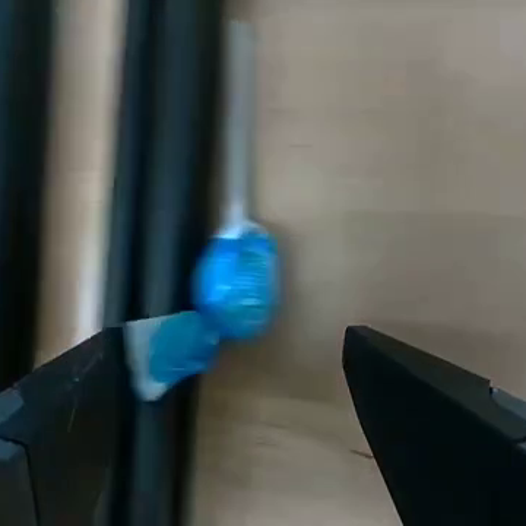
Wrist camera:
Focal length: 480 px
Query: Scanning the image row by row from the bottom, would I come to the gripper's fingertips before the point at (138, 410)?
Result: no
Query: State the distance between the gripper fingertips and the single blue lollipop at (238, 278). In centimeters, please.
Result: 1.7 cm
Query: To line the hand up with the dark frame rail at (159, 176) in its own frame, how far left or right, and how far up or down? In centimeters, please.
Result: 1.9 cm left, 3.7 cm up
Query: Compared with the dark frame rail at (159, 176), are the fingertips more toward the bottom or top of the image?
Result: bottom
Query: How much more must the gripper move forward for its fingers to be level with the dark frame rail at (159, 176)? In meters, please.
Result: 0.016 m
